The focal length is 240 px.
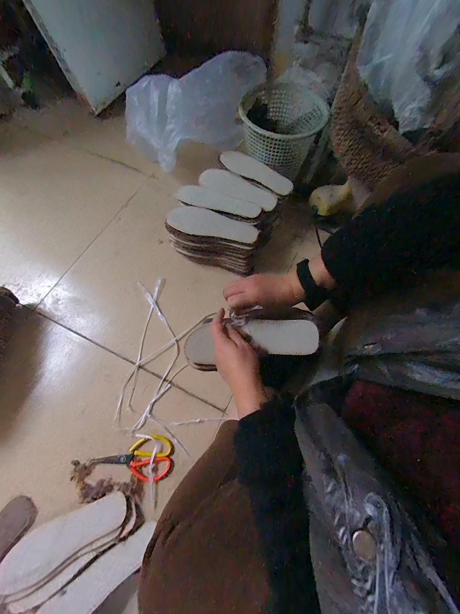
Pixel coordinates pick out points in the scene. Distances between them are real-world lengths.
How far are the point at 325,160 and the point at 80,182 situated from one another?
0.86 metres

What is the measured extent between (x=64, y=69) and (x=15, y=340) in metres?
1.00

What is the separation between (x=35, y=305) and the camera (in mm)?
687

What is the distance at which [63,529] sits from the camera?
49.0 cm

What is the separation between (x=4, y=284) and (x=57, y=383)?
361 millimetres

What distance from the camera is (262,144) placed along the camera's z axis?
0.68 meters

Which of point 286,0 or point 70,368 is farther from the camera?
point 70,368

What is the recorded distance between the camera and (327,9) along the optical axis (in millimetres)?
352

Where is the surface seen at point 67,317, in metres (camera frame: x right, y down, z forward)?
(-0.457, 0.031, 0.672)

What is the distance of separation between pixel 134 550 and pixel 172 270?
64.9 centimetres

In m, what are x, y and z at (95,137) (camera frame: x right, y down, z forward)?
(-0.543, -0.686, 0.962)

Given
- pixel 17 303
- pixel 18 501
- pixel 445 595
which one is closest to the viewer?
pixel 445 595

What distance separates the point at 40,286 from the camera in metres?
0.71

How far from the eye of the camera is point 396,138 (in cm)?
46.2

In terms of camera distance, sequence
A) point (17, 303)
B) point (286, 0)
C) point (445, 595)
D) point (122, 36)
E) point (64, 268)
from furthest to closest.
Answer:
1. point (122, 36)
2. point (64, 268)
3. point (17, 303)
4. point (286, 0)
5. point (445, 595)

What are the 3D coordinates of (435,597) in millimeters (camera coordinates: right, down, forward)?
(91, 129, 106)

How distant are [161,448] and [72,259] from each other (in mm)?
623

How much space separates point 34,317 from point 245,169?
0.75 m

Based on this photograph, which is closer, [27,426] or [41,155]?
[27,426]

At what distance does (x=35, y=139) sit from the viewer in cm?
96.3

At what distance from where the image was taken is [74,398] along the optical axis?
0.59 m

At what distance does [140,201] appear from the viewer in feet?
2.78

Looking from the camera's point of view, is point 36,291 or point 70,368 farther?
point 36,291
